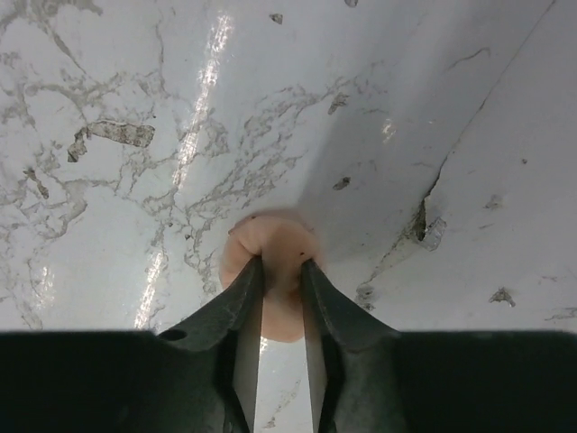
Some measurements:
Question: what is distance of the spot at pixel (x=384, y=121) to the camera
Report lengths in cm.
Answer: 12.0 cm

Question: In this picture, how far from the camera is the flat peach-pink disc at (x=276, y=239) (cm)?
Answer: 13.9 cm

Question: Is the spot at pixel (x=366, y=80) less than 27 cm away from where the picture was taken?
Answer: yes

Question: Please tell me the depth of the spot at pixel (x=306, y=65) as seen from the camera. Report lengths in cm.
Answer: 11.5 cm

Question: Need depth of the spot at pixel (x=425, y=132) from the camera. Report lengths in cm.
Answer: 12.0 cm

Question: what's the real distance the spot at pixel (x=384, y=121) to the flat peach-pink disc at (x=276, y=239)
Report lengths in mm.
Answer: 59 mm

